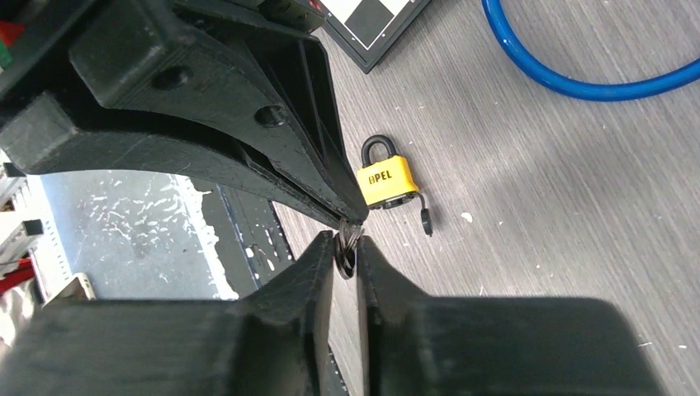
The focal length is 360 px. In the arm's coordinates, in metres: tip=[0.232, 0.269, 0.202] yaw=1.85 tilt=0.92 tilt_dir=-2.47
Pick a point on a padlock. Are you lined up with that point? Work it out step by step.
Padlock: pixel (385, 179)
Going straight down, the gripper lands at: (442, 207)
Error right in the image: about -0.045 m
Error up in the image: about 0.024 m
Image right, in the arm's axes = (cos(yaw), sin(yaw)) = (cos(1.85), sin(1.85)) = (-0.276, 0.961)
Image up, in the arm's axes = (-sin(yaw), cos(yaw)) = (-0.961, -0.276)
Move = error right * image right + error up * image up = -0.045 * (-0.276, 0.961) + 0.024 * (-0.961, -0.276) = (-0.011, -0.050) m
Goal = tip + move = (0.232, 0.269) + (-0.011, -0.050) = (0.221, 0.219) m
Length of the move = sqrt((-0.011)^2 + (-0.050)^2) = 0.051 m
Lined up (within 0.02 m)? 0.051 >= 0.02, so no
